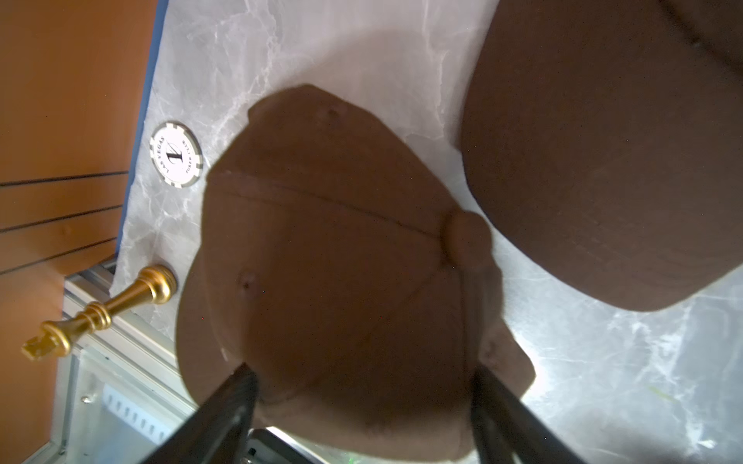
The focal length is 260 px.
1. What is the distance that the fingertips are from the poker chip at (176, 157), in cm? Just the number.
17.7
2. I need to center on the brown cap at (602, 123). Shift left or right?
right
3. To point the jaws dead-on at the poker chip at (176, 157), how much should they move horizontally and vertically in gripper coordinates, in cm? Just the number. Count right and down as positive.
[-12.6, -4.8]
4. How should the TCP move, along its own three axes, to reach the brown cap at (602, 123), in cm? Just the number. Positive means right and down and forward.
[8.9, -7.7, 4.1]
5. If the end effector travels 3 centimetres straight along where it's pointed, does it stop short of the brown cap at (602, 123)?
Yes
